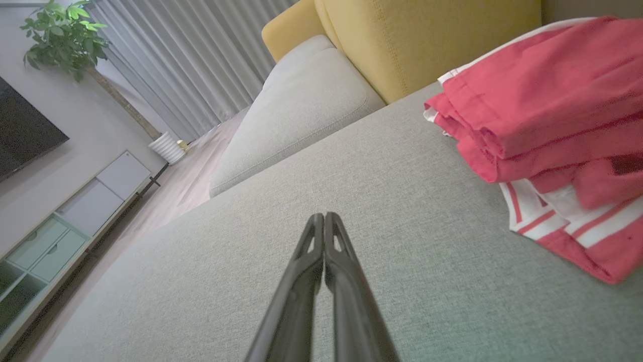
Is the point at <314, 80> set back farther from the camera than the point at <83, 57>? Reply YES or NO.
NO
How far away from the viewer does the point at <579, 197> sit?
0.14 metres
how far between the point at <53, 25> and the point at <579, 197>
3.95 metres
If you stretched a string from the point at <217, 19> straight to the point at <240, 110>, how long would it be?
1.15 metres
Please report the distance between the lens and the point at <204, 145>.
3.19 metres
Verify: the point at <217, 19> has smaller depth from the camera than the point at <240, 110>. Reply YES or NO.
YES
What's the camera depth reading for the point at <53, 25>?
2.26 metres
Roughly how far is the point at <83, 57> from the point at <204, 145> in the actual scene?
1.52 metres
